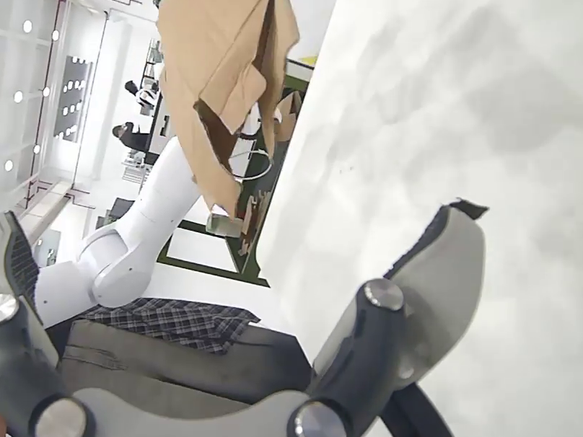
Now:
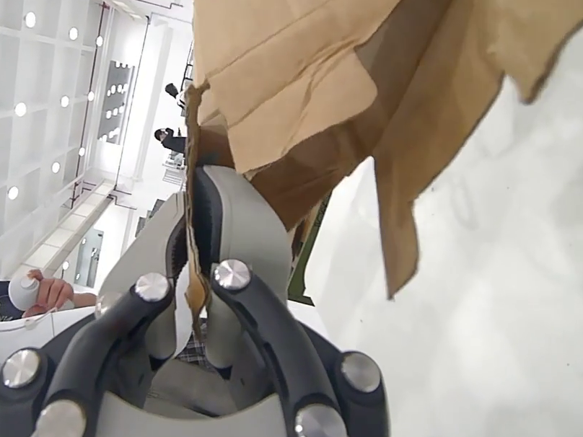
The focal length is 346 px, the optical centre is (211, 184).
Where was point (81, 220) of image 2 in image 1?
[37, 220]
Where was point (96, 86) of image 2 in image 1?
[52, 82]
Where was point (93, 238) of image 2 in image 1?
[49, 239]
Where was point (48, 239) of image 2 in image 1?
hidden
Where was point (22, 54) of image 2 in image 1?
out of view
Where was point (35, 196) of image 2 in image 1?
out of view
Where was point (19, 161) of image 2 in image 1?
out of view
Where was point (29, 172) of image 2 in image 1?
out of view
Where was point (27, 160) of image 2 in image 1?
out of view
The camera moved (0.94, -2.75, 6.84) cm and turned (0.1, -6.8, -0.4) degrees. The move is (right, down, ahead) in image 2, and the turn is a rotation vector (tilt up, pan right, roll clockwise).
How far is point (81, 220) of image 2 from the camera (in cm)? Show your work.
In image 1: (37, 220)
Lens distortion: small
With the camera's turn undone = (37, 220) rotated by (-0.1, 6.8, 0.4) degrees = (86, 218)
Disparity in x = 86 - 81 = 5 px, too small to triangulate
Estimated depth ≈ 606.9 cm
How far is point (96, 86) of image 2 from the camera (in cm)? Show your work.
In image 1: (52, 82)
Lens distortion: small
With the camera's turn undone = (52, 82) rotated by (-0.1, 6.8, 0.4) degrees = (100, 86)
Disparity in x = 100 - 96 = 4 px, too small to triangulate
Estimated depth ≈ 633.4 cm
